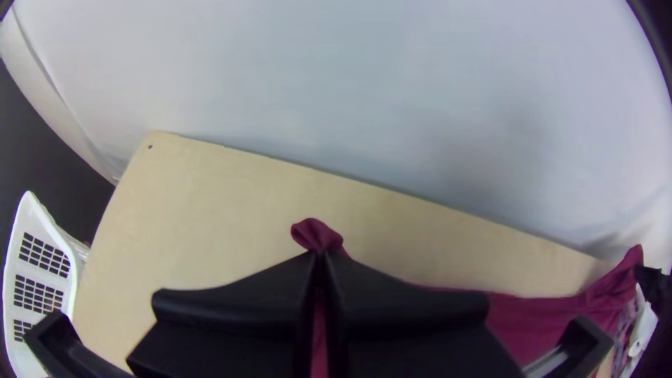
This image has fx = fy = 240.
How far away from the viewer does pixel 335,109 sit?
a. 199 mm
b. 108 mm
a

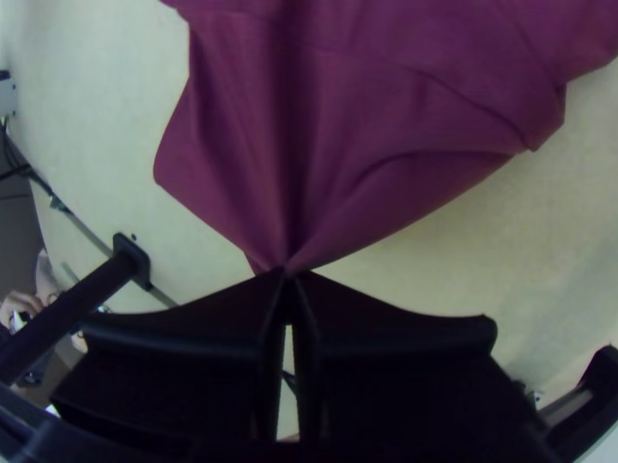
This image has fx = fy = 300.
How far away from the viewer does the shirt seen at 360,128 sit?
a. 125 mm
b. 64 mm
a

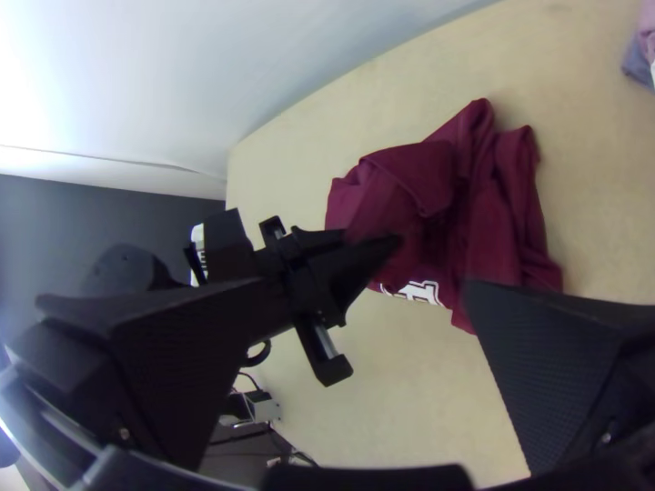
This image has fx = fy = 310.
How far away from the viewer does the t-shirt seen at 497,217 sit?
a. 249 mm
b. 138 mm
a

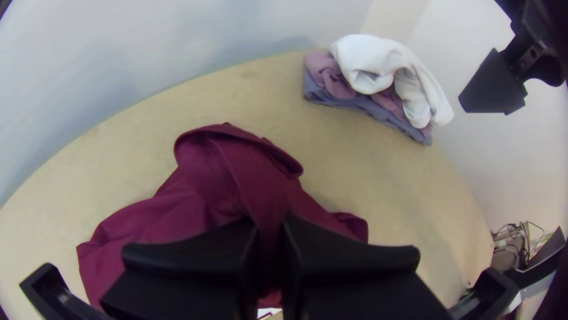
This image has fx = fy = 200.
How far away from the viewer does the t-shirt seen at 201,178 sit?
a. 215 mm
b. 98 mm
b

